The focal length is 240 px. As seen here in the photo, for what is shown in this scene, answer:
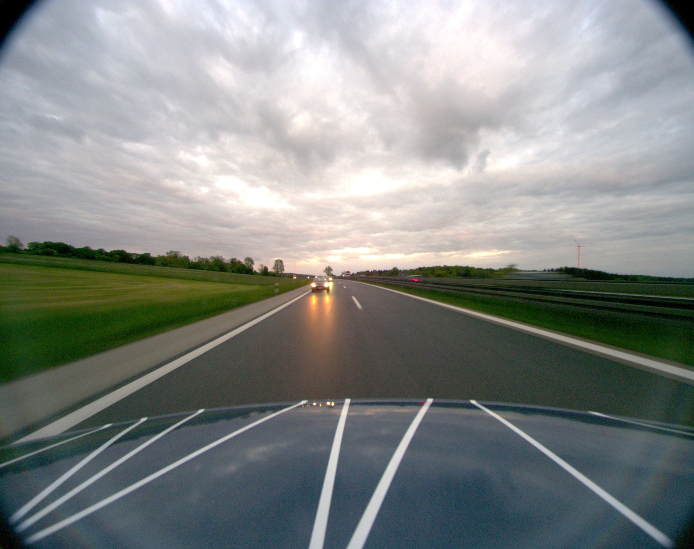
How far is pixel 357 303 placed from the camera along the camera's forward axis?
548 inches

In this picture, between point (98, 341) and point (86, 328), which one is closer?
point (98, 341)

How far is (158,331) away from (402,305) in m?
9.86

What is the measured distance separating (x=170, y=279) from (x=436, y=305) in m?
37.2

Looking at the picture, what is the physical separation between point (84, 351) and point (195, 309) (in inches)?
249

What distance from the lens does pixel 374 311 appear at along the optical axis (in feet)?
35.3

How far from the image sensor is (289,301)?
16073mm

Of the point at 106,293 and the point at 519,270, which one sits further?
the point at 519,270

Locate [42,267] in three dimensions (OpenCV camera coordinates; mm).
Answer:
(-41255, -1257, 32896)

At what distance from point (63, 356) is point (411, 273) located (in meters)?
73.5

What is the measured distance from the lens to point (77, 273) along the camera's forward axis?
29.5 m

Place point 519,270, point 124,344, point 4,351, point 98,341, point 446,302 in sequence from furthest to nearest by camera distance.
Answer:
point 519,270 → point 446,302 → point 124,344 → point 98,341 → point 4,351

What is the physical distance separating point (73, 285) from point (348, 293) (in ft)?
72.7

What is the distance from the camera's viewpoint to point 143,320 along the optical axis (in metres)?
7.94

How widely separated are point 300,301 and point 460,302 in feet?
31.5

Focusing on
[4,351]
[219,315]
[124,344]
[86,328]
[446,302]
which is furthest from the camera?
[446,302]

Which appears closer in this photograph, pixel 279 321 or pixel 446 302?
pixel 279 321

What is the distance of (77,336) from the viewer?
20.3 feet

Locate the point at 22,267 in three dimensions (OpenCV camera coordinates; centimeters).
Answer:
(-4074, -118, 3048)

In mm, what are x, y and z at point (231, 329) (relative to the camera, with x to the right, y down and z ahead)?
(-3822, 1721, 7989)

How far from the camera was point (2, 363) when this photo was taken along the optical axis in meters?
4.30

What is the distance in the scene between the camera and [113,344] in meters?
6.08

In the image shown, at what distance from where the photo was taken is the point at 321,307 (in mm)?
12814
